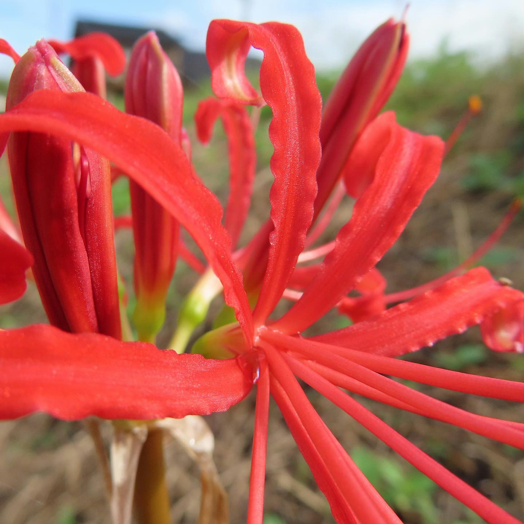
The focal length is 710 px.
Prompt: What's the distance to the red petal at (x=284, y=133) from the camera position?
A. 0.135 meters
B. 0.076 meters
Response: B.

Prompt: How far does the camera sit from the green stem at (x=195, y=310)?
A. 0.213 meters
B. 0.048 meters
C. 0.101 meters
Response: C.

